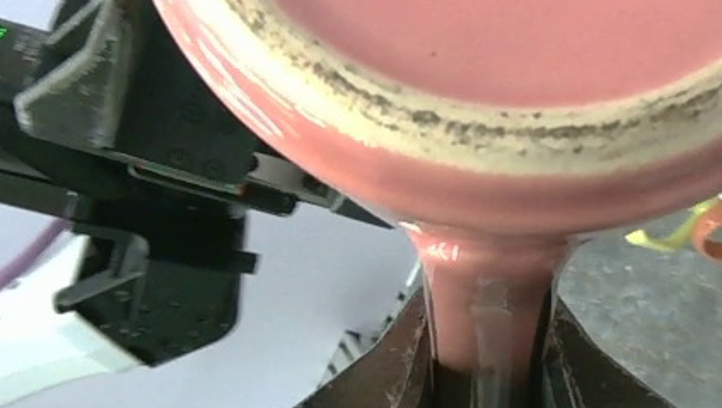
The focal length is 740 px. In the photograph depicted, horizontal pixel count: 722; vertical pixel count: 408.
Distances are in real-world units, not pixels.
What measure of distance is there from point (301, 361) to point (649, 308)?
0.49 m

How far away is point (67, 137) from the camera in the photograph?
0.699 feet

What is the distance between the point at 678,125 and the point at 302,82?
33mm

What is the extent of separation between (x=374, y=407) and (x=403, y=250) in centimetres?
79.8

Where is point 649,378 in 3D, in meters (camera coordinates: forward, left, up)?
(0.469, -0.194, -0.117)

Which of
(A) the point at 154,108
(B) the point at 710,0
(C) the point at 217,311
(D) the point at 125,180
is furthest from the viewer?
(C) the point at 217,311

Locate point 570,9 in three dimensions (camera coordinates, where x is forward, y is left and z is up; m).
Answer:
(0.063, -0.018, 0.017)

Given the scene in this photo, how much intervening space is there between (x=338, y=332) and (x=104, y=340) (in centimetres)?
54.5

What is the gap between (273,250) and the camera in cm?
83.9

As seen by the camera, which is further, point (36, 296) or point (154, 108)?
point (36, 296)

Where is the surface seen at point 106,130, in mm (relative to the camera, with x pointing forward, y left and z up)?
(208, 65, 19)

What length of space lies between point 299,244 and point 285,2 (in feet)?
2.57

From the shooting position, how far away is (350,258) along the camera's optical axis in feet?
2.85

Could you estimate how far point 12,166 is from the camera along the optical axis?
306mm

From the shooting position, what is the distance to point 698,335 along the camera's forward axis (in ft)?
1.46

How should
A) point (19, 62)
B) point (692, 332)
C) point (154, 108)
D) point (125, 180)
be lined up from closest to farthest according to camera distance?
1. point (154, 108)
2. point (19, 62)
3. point (125, 180)
4. point (692, 332)

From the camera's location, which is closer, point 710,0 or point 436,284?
point 710,0

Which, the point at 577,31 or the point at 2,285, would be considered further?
the point at 2,285

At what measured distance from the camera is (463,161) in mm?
62

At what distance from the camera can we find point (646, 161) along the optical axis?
6.1 cm

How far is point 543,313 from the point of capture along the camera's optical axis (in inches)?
3.74

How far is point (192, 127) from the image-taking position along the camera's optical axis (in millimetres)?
228

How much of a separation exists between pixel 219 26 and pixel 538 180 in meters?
0.03
